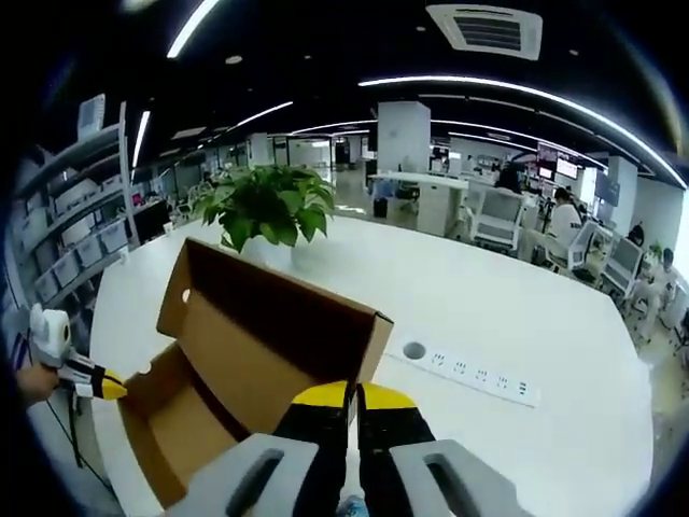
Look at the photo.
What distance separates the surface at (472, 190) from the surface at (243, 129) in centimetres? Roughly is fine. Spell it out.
five hundred seventy-eight centimetres

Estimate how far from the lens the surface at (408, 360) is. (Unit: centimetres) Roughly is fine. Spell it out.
thirty-six centimetres

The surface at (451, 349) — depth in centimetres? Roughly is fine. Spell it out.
thirty-seven centimetres

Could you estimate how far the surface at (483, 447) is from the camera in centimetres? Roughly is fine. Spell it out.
twenty-one centimetres

